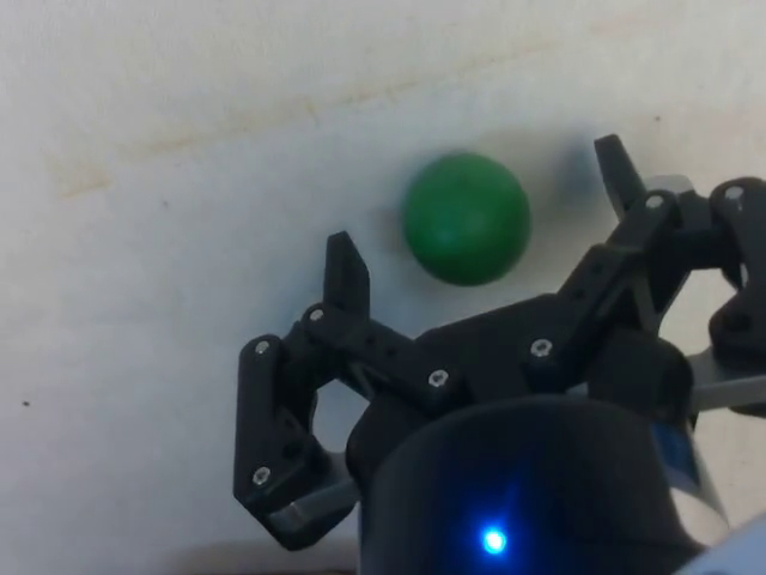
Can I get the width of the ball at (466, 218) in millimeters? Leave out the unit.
44
